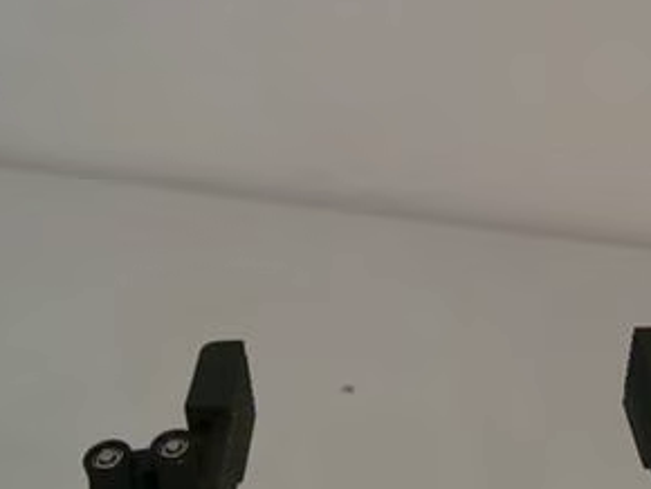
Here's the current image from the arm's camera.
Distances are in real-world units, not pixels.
The distance separating the point at (209, 122) and the point at (488, 413) is roughly 260 millimeters.
From where the picture was taken, the point at (488, 413) is about 348 millimeters away.
The segment joining the point at (173, 102) and the point at (138, 111) has a length of 29 millimeters.
The distance of the point at (463, 12) from the point at (434, 99) is about 50 millimeters.
From where the picture was taken, the point at (138, 111) is about 542 millimeters away.
When the point at (434, 99) and the point at (209, 122) are compared by distance to the camera, the closer is the point at (434, 99).
Between the point at (463, 12) and the point at (173, 102), the greater distance from the camera belongs to the point at (173, 102).
